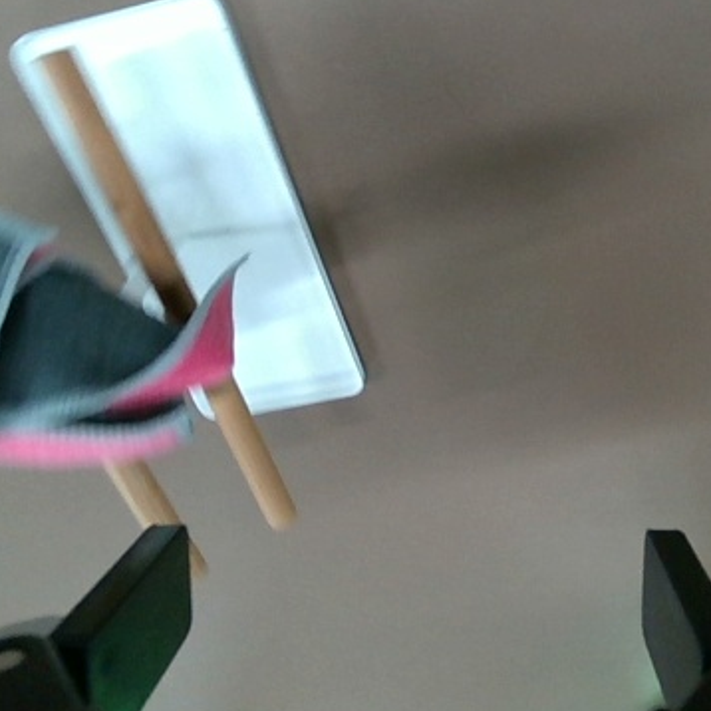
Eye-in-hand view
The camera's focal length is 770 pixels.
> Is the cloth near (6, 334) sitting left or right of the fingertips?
Left.
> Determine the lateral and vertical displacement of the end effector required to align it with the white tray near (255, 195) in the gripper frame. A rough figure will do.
10 centimetres left, 7 centimetres up.
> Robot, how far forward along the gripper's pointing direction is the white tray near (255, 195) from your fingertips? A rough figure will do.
Around 25 centimetres.
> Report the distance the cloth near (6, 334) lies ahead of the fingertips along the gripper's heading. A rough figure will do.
Around 10 centimetres.
